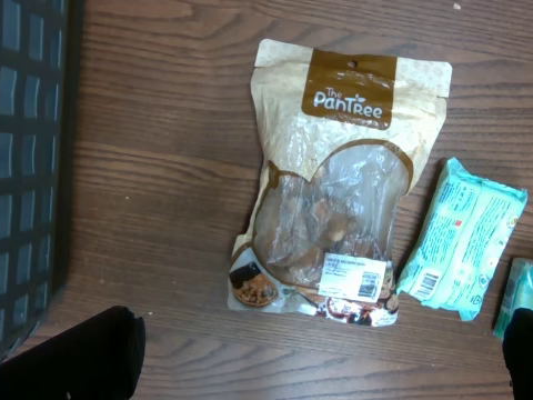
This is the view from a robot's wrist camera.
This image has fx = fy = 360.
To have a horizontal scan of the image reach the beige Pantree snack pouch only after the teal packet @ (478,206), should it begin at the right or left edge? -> right
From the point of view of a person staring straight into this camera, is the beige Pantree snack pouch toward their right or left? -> left
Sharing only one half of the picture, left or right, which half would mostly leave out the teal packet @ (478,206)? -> left
